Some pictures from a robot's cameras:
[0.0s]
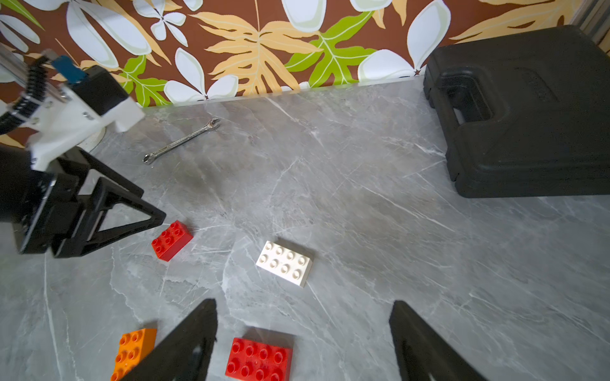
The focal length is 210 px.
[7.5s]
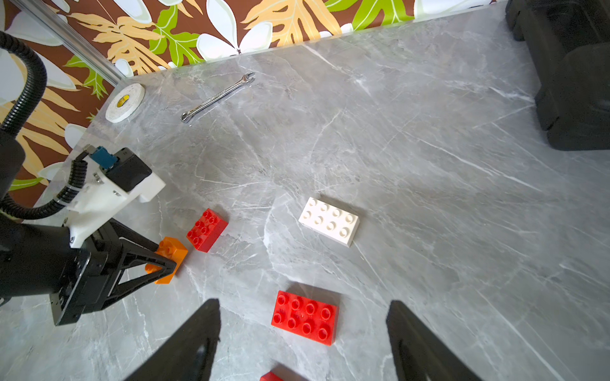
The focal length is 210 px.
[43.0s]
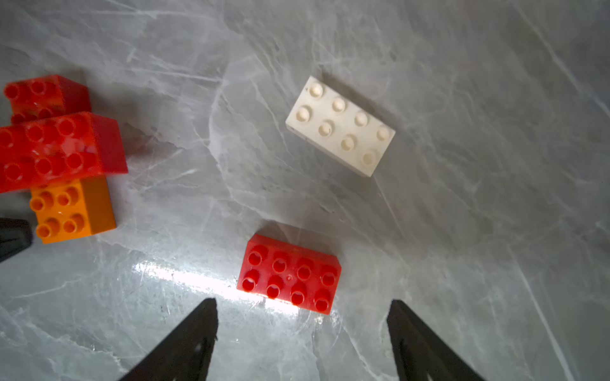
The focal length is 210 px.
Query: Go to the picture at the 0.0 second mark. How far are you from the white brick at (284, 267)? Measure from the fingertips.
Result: 17.2 centimeters
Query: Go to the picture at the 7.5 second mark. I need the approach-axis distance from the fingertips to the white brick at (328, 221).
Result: 14.2 centimeters
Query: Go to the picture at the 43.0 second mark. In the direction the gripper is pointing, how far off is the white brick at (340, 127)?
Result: 7.4 centimeters
